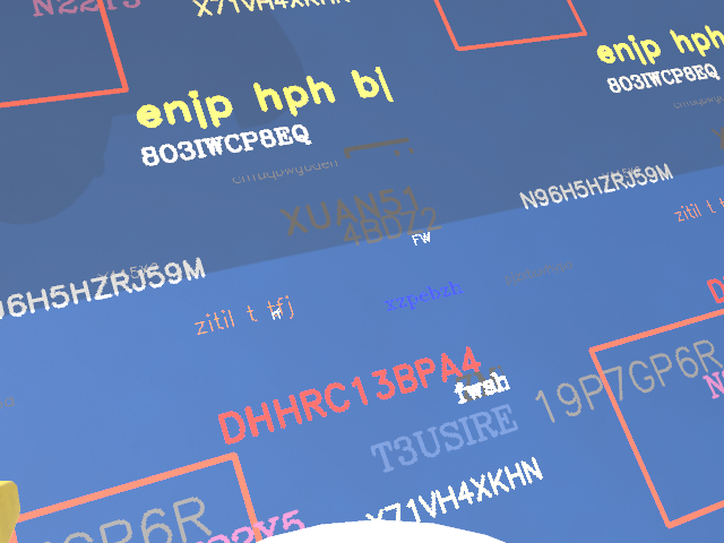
From the lens, pixel (212, 336) is about 10 inches away.
The scene depth at pixel (691, 381) is 12 inches.
Seen from the camera, pixel (683, 408) lies at a depth of 12 inches.
From the camera, pixel (596, 8) is more distant than pixel (608, 239) by 2 inches.
In camera coordinates, pixel (93, 212) has a depth of 10 inches.
